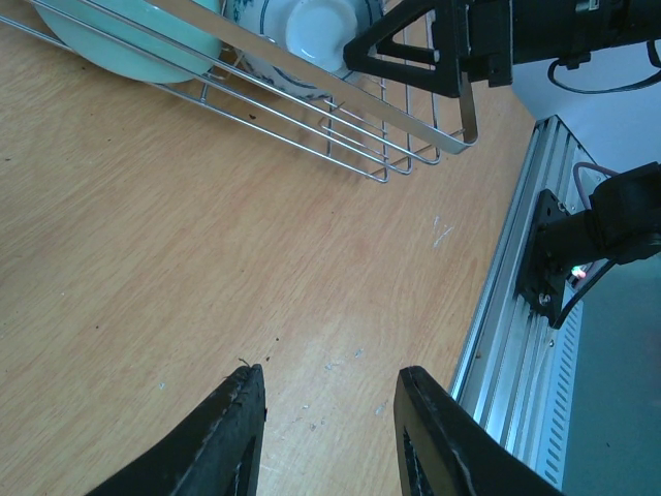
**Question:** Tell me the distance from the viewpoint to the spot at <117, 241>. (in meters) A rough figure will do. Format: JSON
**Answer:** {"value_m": 0.25}

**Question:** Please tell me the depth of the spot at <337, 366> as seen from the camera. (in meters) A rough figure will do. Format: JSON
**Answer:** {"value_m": 0.31}

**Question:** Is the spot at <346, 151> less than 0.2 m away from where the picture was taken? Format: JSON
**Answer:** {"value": false}

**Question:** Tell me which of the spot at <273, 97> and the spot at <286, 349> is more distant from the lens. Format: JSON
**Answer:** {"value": "spot at <273, 97>"}

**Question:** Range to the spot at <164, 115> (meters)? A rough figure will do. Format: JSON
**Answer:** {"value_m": 0.30}

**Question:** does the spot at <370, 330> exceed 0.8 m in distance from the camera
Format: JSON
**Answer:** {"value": false}

